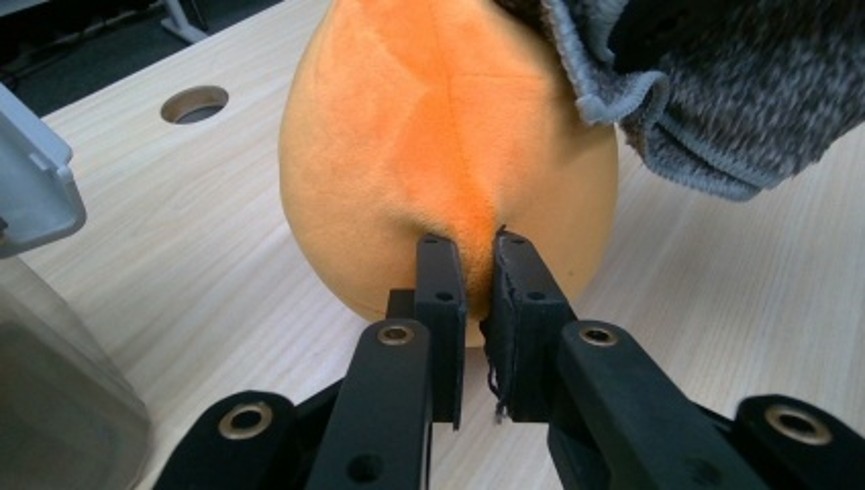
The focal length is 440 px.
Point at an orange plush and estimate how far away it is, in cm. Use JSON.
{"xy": [437, 141], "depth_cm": 9.5}
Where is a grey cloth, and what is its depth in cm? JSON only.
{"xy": [731, 117], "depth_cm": 13.2}
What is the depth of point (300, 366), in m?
0.195
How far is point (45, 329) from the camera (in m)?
0.128
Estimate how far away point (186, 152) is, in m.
0.294
